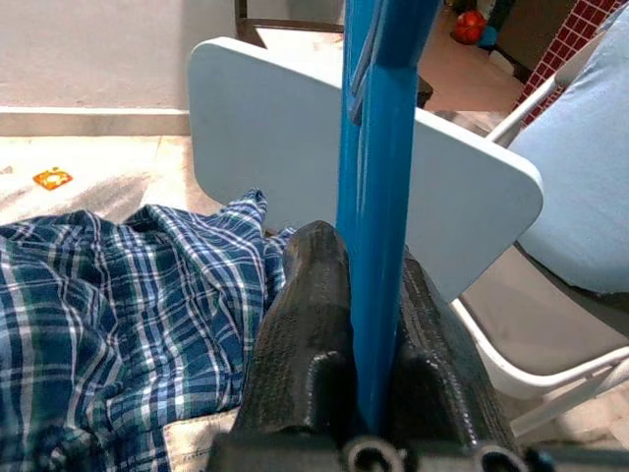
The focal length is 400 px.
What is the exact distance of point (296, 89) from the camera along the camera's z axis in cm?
38.6

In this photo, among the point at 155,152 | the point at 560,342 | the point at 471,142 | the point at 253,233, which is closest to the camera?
the point at 253,233

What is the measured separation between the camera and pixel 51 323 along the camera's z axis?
14.1 centimetres

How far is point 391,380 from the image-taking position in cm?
6.0

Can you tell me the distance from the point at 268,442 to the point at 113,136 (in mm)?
1374

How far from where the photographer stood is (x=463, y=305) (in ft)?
1.724

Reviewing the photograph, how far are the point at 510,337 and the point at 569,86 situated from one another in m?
0.454

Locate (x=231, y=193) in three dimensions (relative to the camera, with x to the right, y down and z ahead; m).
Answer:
(-0.101, -0.046, 0.490)

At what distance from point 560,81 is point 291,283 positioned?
795mm

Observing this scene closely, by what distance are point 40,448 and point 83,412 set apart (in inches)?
0.56

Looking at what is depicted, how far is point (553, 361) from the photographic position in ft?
1.606

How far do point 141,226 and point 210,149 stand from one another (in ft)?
0.755

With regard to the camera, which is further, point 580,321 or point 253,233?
point 580,321

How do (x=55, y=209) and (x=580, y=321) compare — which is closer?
(x=580, y=321)

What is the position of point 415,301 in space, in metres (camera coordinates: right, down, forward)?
(0.017, 0.012, 0.067)

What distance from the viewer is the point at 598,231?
54.4 cm

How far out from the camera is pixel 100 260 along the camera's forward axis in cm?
21.0

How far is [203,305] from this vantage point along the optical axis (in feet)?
0.580

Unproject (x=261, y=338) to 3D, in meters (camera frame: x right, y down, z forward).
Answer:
(-0.008, 0.017, 0.063)

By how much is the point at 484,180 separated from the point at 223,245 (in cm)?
25.7

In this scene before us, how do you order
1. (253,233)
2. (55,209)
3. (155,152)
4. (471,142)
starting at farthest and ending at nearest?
(155,152)
(55,209)
(471,142)
(253,233)

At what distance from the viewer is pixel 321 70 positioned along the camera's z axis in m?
0.386
